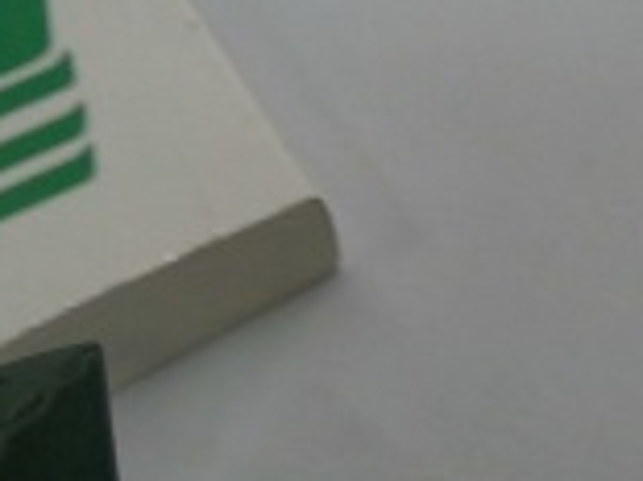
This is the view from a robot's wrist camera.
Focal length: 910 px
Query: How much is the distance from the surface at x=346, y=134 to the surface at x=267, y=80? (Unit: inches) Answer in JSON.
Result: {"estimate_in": 0.7}
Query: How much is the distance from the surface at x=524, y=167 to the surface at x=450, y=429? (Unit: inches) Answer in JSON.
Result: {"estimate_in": 1.6}
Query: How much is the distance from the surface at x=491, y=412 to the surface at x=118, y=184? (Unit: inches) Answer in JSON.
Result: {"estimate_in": 2.1}
